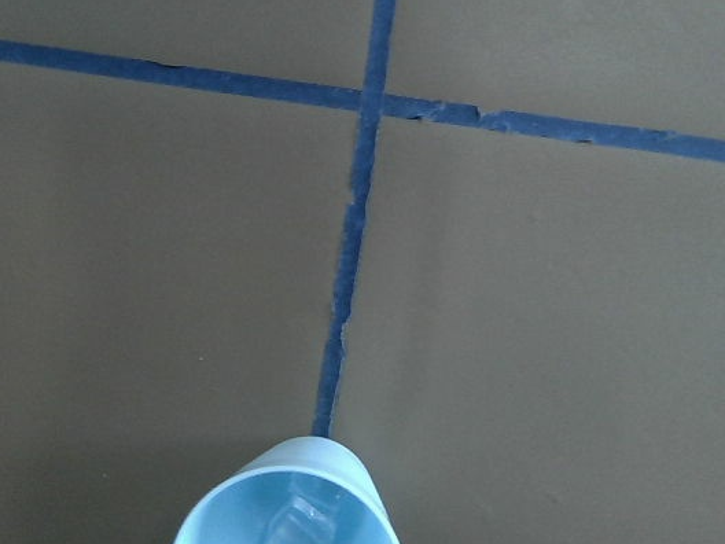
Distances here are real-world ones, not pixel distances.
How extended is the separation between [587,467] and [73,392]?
23.5 centimetres

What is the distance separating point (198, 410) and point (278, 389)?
0.123 feet

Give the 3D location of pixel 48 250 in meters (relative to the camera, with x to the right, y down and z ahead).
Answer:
(-0.144, -0.010, 0.290)

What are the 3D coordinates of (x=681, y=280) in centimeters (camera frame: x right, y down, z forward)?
(14.3, 0.4, 28.6)

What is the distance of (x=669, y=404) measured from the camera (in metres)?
0.29

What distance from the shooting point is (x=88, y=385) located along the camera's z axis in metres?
0.29

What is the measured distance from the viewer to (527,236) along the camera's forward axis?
0.942 ft

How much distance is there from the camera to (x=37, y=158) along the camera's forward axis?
0.29 meters

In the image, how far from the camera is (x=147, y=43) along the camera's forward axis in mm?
290

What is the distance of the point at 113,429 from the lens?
0.946ft

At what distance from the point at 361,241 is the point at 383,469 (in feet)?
0.34

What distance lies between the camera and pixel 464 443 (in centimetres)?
28.6

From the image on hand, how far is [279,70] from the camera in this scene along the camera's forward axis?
28.9 centimetres

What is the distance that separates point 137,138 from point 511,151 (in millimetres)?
170

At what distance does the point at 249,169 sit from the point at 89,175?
0.241 feet

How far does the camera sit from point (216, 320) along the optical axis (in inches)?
11.36

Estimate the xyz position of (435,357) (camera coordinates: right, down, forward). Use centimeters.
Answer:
(3.3, 3.9, 28.7)

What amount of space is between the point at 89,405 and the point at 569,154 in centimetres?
24.6
